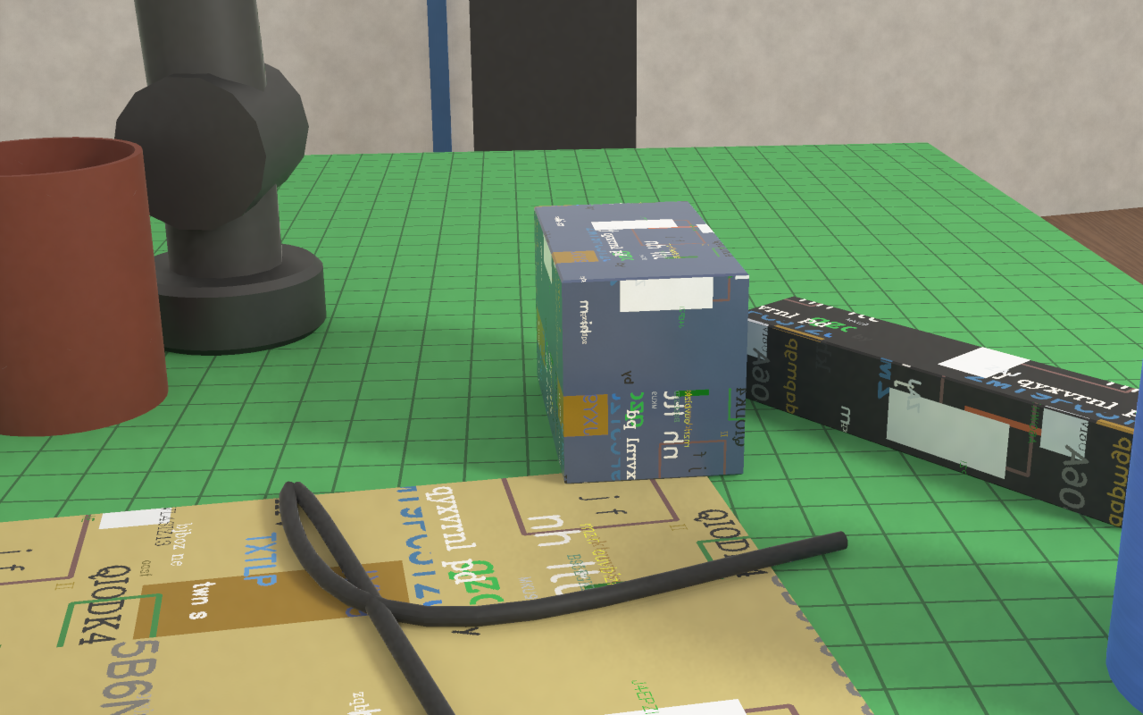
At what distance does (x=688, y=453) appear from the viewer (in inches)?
22.09

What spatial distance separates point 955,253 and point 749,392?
0.962 feet

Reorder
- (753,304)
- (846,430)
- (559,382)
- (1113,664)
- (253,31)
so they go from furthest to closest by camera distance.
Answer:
(753,304)
(253,31)
(846,430)
(559,382)
(1113,664)

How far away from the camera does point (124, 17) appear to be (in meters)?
2.91

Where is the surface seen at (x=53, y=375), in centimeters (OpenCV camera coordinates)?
(-21.8, 0.8, 60.9)

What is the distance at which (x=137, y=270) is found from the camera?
625 mm

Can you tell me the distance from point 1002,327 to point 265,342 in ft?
1.23

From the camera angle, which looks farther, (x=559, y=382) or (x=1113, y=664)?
(x=559, y=382)

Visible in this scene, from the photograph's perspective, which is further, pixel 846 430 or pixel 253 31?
pixel 253 31

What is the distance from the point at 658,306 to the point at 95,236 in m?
0.24

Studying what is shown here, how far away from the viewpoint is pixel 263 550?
1.672 ft

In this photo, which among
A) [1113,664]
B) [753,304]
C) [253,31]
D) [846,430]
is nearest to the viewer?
[1113,664]

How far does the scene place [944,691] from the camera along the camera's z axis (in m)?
0.42

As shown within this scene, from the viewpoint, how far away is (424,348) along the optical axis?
2.371 ft

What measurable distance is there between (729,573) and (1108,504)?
0.15 m

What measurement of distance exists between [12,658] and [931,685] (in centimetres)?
27.7

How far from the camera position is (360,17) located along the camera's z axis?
3.05 meters

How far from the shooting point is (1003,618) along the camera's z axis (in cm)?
46.1

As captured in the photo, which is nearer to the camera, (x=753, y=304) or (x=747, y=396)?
(x=747, y=396)

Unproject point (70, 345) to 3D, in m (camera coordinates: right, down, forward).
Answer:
(-0.211, -0.005, 0.608)

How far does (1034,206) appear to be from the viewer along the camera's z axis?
3700mm

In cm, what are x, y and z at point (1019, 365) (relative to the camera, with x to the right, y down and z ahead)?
(17.8, 0.3, 57.5)

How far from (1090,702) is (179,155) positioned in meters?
0.47
